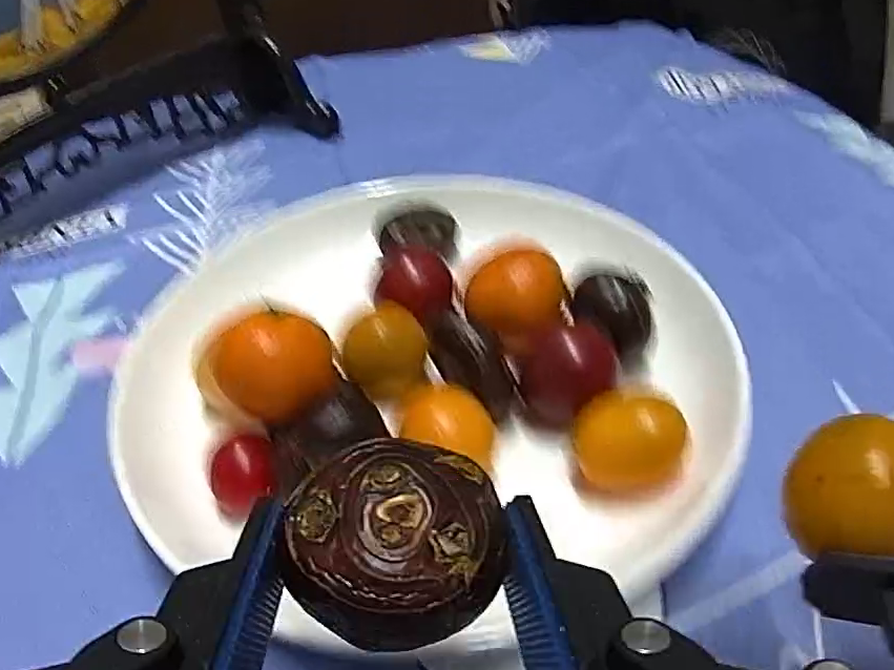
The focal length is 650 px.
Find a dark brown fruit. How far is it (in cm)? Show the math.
Pixel: (397, 529)
Edges: (286, 545), (504, 545)
Size in pixels = 504 - 286 = 218 px
Physical size: about 3.8 cm
Depth = focal length * physical size / size in pixels = 650 * 3.8 / 218 = 11.3 cm
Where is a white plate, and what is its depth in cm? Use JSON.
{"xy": [309, 259], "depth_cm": 33.3}
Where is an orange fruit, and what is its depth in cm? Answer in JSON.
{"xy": [858, 487], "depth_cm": 10.4}
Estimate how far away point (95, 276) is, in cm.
38.8
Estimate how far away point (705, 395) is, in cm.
23.0
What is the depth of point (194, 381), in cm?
25.9
